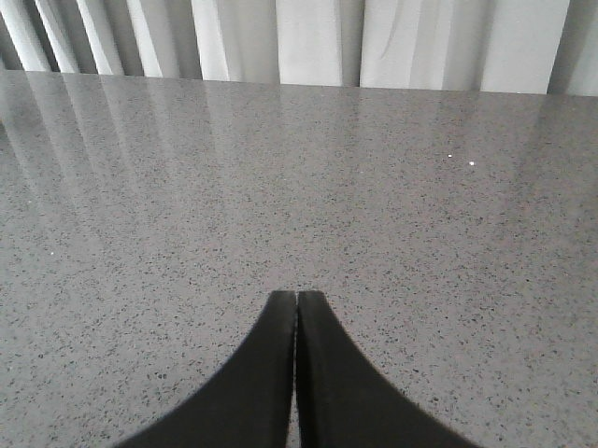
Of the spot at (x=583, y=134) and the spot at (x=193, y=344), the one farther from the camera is the spot at (x=583, y=134).
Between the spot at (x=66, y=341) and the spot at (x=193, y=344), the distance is 10.3 cm.
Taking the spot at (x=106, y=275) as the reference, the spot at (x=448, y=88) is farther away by 29.8 cm.
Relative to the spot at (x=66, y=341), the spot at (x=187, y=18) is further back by 38.0 cm.
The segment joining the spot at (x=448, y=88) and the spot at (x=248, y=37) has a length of 33.0 cm.
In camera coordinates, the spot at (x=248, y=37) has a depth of 74.9 cm.
